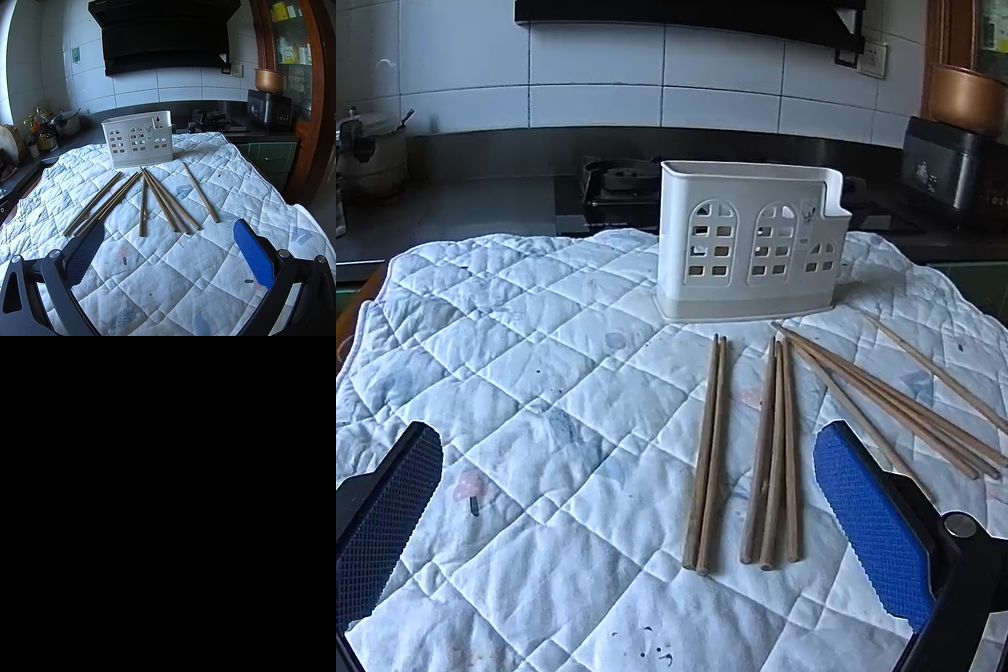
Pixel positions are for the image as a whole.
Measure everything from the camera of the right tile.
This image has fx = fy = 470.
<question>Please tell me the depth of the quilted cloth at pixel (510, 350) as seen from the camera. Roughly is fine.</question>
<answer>39 cm</answer>
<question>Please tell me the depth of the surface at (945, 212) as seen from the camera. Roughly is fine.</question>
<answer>96 cm</answer>
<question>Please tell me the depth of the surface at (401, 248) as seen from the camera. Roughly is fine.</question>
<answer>64 cm</answer>
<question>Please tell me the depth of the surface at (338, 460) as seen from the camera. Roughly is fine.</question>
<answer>24 cm</answer>
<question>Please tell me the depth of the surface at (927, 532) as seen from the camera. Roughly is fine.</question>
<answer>7 cm</answer>
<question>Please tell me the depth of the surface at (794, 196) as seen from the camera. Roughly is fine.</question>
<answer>41 cm</answer>
